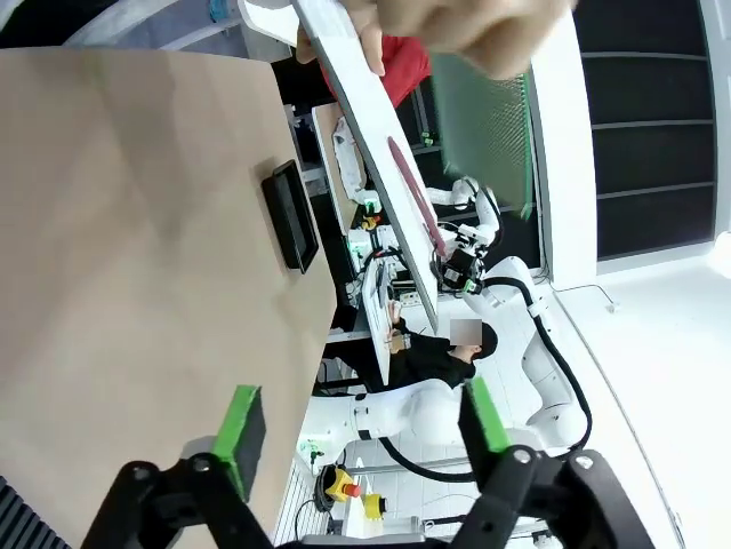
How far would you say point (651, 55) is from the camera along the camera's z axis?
3451 millimetres

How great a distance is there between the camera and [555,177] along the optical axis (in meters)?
4.123

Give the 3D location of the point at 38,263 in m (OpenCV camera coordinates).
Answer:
(-0.222, -0.012, 0.218)

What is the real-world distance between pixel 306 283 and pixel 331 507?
697mm

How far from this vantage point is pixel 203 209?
464mm

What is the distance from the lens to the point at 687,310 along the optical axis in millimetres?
3539

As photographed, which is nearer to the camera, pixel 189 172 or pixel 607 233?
pixel 189 172

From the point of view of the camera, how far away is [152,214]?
363mm

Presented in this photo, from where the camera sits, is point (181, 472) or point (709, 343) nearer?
point (181, 472)

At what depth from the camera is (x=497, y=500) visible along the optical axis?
0.084 meters

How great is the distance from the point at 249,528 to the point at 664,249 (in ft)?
19.572

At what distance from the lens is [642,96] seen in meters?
3.704

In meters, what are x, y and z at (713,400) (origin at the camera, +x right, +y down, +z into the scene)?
(2.962, 1.020, 2.503)

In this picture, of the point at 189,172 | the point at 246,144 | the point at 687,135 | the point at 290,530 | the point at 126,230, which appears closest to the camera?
the point at 126,230

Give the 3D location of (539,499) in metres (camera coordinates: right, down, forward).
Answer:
(0.048, 0.060, 0.096)

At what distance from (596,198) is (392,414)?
14.872ft

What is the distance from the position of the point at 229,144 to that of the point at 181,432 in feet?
1.304

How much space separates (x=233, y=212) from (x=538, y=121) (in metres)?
4.257

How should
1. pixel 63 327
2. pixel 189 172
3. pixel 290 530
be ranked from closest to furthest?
pixel 63 327
pixel 189 172
pixel 290 530

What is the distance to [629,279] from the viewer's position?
4350mm

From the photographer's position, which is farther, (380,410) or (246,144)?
(380,410)

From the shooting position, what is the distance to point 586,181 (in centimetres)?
410.3

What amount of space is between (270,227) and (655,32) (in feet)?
17.135
